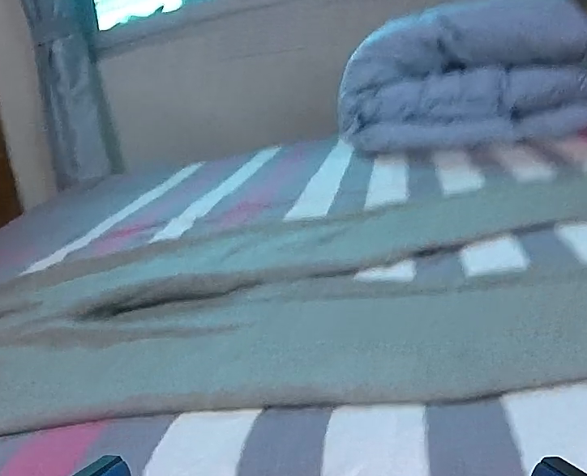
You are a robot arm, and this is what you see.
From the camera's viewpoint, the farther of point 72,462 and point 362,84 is point 362,84.
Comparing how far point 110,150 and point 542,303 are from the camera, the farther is point 110,150.
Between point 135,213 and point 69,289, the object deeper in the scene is point 135,213.
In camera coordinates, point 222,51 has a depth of 76 inches.
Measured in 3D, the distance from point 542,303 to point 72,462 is 14 inches.
